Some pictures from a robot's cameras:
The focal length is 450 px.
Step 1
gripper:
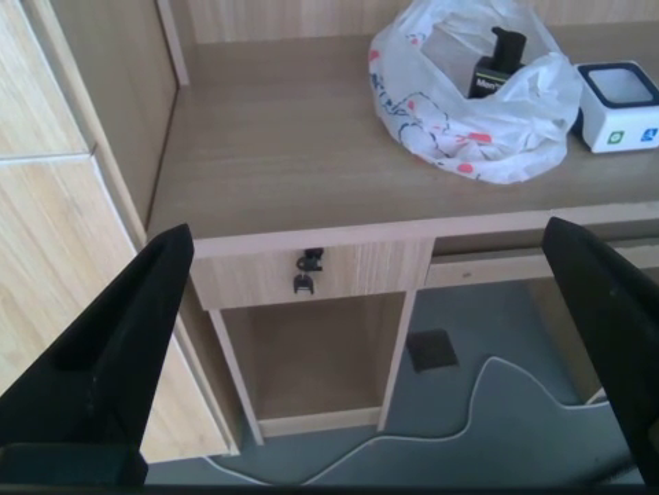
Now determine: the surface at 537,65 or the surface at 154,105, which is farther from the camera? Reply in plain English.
Probably the surface at 154,105.

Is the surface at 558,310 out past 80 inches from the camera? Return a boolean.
False

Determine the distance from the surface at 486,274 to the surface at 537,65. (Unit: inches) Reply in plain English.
10.5 inches

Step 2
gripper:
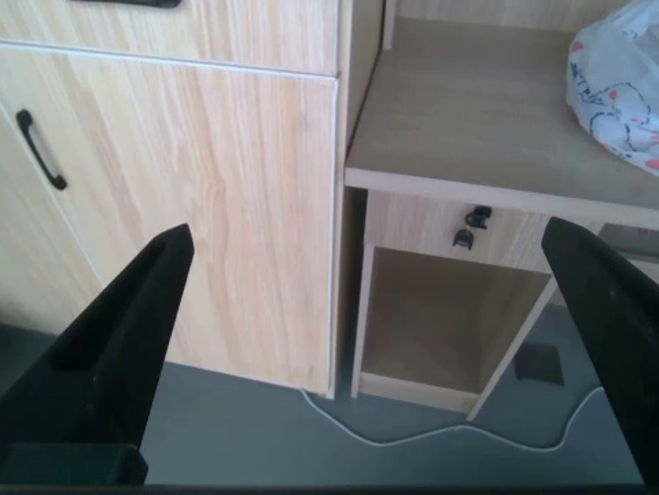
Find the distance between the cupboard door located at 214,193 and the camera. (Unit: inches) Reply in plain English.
Close to 24.6 inches.

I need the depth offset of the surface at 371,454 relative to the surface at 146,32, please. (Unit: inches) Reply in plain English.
Close to 20.7 inches.

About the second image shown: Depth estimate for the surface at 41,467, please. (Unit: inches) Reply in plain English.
Depth: 2.5 inches.

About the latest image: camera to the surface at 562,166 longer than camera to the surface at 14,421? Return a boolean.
True

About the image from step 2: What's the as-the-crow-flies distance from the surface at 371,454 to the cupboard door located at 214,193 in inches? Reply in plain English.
I get 27.9 inches.

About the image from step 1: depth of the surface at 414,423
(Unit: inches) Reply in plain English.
It's roughly 41.1 inches from the lens.

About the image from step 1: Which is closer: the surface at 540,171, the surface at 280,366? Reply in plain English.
I'd say the surface at 540,171.

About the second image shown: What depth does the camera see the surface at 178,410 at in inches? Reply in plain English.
Around 41.4 inches.

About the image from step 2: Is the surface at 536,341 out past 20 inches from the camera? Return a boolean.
True

